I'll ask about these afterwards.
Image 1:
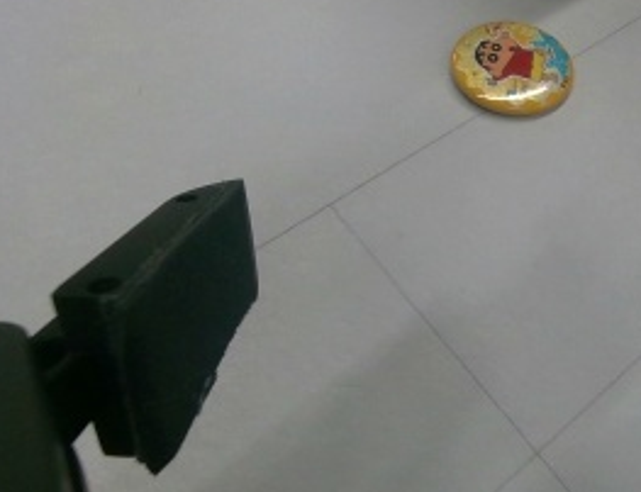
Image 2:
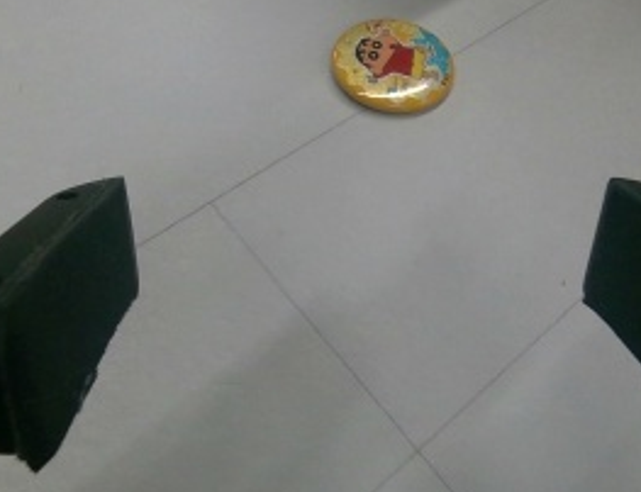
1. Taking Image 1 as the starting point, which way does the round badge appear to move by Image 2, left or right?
left
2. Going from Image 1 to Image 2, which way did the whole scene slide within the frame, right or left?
left
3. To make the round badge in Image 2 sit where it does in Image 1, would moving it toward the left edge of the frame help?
no
